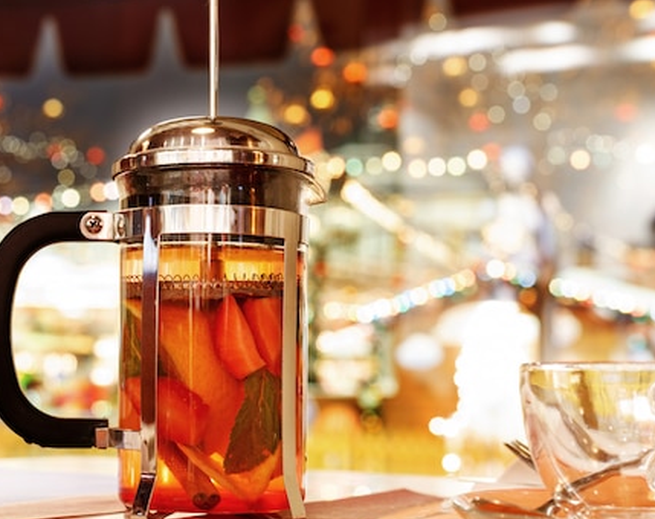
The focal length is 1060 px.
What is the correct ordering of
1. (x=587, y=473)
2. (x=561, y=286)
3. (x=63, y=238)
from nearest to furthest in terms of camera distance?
(x=587, y=473) → (x=63, y=238) → (x=561, y=286)

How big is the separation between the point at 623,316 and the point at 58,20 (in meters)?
2.16

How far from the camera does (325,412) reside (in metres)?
3.91

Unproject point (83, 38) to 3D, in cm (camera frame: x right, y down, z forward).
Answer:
(-75, -68, 329)

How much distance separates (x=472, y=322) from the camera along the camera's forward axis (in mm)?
3871

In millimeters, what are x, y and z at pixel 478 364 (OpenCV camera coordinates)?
(556, 385, 3858)

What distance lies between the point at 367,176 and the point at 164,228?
3516 millimetres

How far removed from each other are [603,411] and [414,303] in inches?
139

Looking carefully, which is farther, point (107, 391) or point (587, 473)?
point (107, 391)

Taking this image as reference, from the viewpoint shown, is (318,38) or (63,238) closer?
(63,238)

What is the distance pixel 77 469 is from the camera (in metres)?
0.90

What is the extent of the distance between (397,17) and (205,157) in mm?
3466

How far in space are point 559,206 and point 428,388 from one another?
2.75ft

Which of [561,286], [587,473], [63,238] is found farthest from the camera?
[561,286]

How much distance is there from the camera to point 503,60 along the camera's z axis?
405 centimetres

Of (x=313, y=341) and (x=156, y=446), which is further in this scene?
(x=313, y=341)

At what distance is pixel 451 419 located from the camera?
151 inches

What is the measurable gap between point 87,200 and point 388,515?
13.1 ft

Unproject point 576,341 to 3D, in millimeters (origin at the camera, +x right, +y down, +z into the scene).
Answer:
(905, 297, 3802)

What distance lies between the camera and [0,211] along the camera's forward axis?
4454 mm

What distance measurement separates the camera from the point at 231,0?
10.0ft

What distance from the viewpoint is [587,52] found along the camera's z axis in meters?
3.96

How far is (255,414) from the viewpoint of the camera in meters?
0.53
